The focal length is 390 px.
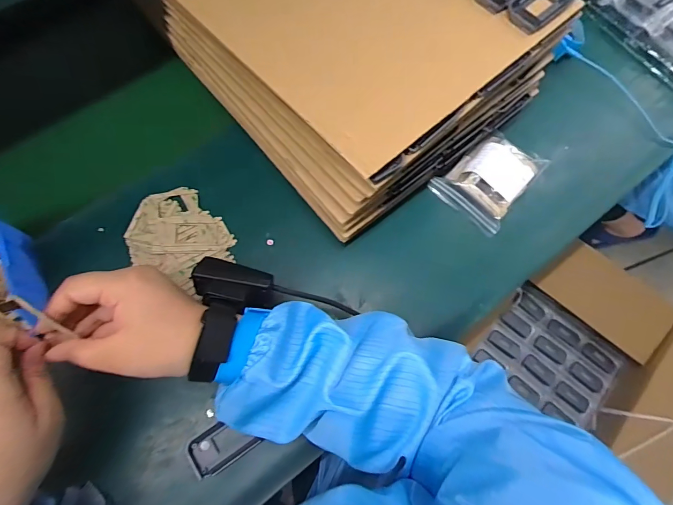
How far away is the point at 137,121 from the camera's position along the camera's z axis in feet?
1.64

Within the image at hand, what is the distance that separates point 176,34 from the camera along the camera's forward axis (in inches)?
17.42

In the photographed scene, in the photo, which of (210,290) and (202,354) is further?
(210,290)

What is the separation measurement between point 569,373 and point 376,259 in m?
0.75

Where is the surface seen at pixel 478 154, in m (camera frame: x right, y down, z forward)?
(0.163, -0.113, 0.450)

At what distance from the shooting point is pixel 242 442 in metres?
0.38

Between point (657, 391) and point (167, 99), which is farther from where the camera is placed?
point (657, 391)

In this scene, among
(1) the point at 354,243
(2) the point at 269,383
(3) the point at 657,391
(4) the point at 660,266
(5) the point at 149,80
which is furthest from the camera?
(4) the point at 660,266

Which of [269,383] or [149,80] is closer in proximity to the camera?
[269,383]

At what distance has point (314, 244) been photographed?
431 millimetres

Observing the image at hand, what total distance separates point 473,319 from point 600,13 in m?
0.46

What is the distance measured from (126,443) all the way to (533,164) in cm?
51.1

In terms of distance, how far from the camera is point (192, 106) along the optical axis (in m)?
0.59

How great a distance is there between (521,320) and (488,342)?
0.333 feet

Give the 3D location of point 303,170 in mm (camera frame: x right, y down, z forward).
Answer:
(-34, -82, 394)

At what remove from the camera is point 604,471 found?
24.0 centimetres

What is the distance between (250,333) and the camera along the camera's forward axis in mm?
316

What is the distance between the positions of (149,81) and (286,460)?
19.11 inches

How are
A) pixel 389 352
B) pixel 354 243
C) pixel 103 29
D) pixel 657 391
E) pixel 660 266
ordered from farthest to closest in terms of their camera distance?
pixel 660 266 > pixel 657 391 > pixel 103 29 > pixel 354 243 > pixel 389 352

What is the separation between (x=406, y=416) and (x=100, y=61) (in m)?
0.62

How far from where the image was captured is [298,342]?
0.32 meters

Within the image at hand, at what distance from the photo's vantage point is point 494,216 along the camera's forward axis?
0.42 metres

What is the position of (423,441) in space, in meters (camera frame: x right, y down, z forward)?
(0.068, 0.147, 0.304)
